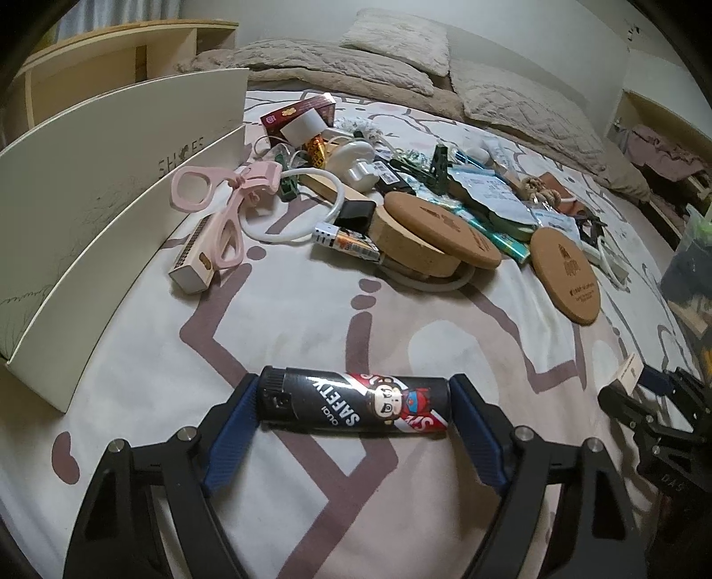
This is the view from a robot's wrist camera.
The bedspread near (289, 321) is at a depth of 13.8 centimetres.
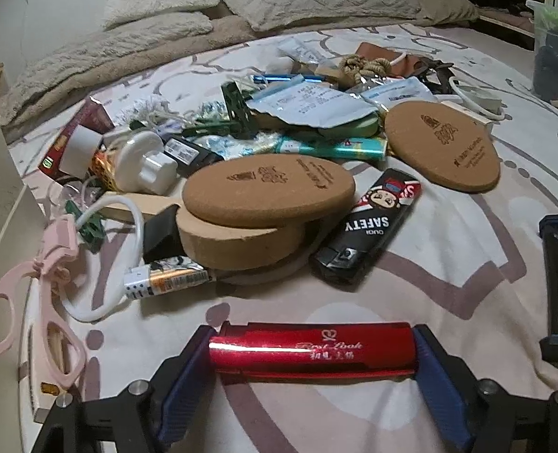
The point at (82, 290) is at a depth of 15.0 centimetres.
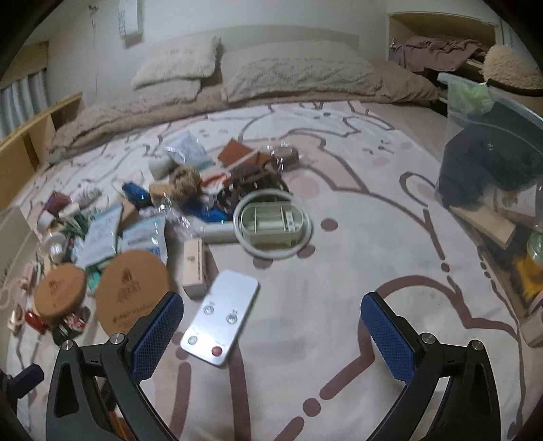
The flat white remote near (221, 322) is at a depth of 15.4 centimetres.
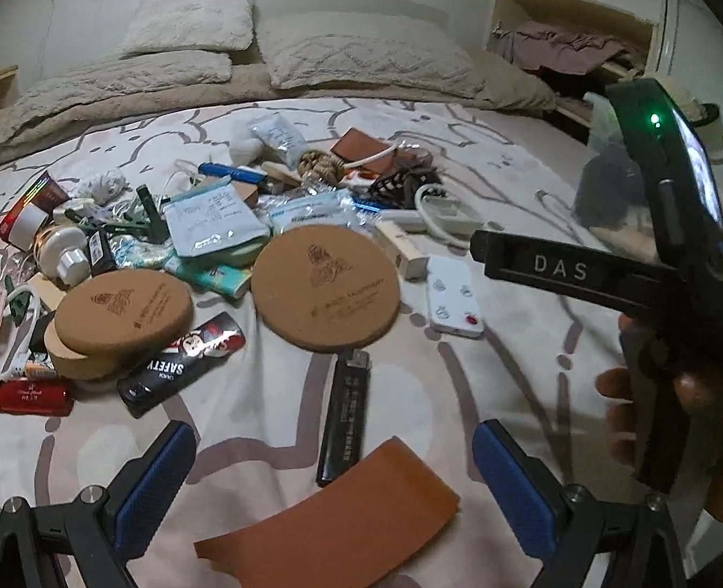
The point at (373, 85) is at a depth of 77.3 centimetres.
